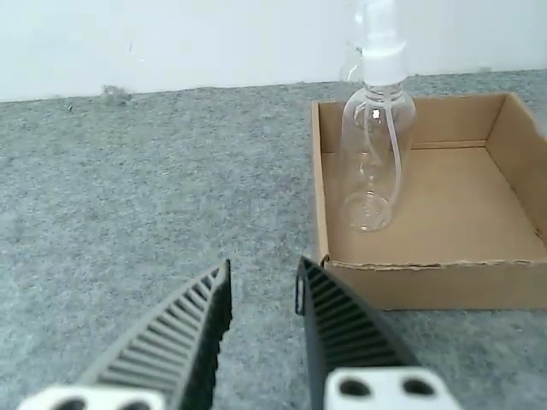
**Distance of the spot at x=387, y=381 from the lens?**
2.9 in

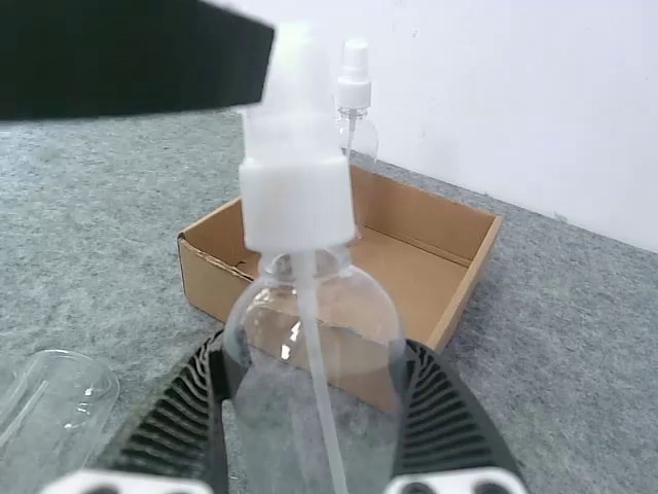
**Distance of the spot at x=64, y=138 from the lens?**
18.6 in

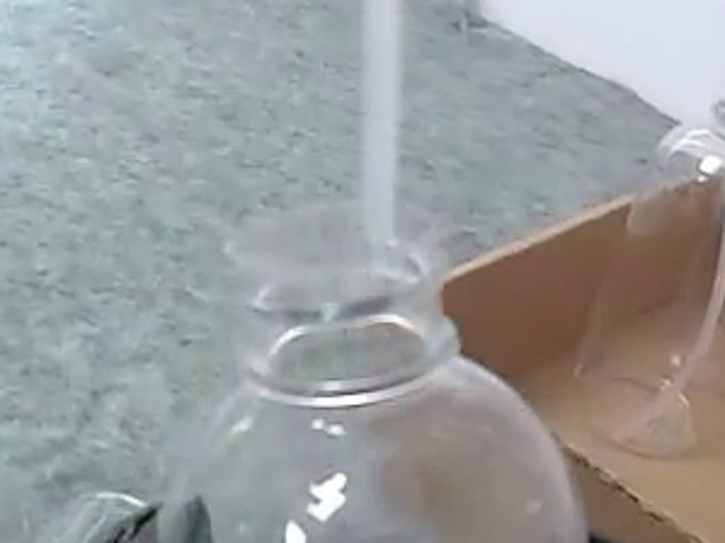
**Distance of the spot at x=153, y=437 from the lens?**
11.9 in

